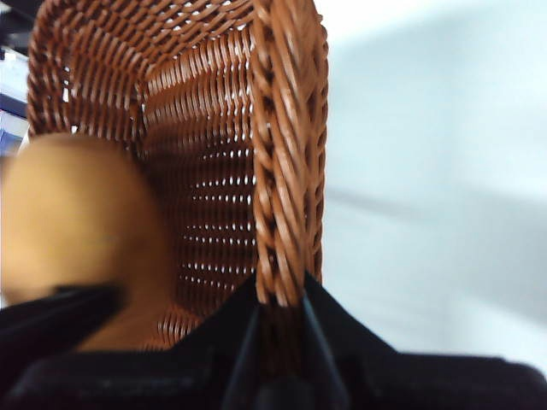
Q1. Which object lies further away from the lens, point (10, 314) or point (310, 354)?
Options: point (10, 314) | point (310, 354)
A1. point (10, 314)

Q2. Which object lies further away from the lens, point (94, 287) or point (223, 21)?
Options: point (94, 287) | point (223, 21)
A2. point (223, 21)

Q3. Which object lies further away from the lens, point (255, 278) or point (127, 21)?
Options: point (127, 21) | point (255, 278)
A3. point (127, 21)

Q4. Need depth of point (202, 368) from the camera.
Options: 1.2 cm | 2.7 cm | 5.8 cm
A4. 5.8 cm

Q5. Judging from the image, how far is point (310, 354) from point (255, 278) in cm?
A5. 2.9 cm.

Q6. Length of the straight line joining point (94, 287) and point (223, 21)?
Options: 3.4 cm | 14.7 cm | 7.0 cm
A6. 14.7 cm

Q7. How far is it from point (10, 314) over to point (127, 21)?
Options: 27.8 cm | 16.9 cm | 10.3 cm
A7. 16.9 cm

